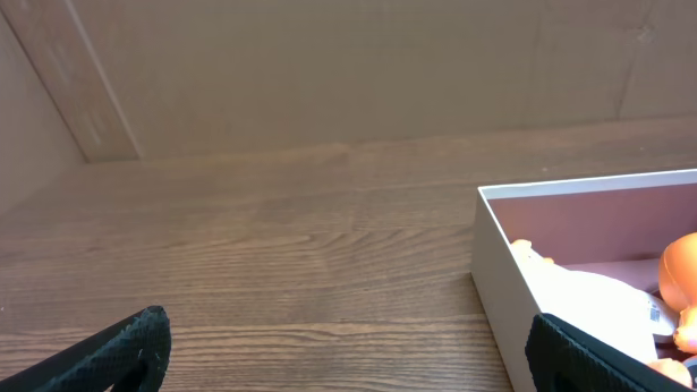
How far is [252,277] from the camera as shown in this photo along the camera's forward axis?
0.36 m

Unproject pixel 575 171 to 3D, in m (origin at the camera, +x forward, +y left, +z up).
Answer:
(0.462, -0.288, 0.031)

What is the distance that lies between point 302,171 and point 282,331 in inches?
11.10

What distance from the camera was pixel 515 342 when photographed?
230 millimetres

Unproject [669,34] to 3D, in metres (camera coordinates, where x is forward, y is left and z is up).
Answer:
(0.504, -0.447, 0.225)

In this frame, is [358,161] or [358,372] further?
[358,161]

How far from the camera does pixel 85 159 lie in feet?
2.11

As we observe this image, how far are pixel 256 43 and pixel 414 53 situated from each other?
226 mm

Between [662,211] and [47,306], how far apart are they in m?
0.56

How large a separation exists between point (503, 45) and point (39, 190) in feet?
2.43

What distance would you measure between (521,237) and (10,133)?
2.266ft

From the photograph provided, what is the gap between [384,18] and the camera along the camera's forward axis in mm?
504

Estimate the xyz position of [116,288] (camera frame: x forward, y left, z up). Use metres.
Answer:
(0.373, 0.236, -0.094)

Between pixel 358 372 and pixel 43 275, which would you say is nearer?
pixel 358 372

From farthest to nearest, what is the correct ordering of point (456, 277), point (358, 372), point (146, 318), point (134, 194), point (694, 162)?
point (134, 194), point (694, 162), point (456, 277), point (358, 372), point (146, 318)

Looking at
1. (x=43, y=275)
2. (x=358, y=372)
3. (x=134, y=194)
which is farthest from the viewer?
(x=134, y=194)

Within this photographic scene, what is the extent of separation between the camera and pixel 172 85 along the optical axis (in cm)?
56.4

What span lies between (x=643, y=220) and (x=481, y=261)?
0.456 ft

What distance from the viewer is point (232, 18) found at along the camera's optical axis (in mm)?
510

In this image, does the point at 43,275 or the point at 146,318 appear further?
the point at 43,275

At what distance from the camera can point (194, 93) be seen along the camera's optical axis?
1.866 ft

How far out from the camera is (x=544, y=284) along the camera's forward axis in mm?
245

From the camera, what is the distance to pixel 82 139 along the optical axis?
2.040 ft
